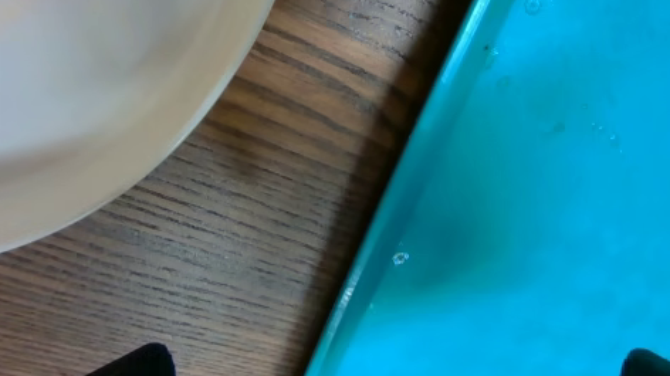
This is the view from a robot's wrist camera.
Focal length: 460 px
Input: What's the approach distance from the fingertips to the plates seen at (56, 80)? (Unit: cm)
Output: 3.6 cm.
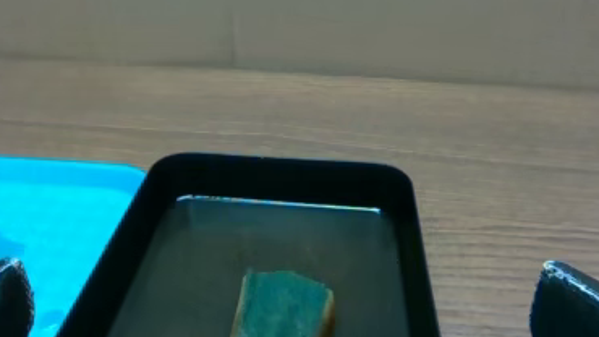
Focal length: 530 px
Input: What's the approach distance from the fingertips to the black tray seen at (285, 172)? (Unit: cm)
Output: 26.1 cm.
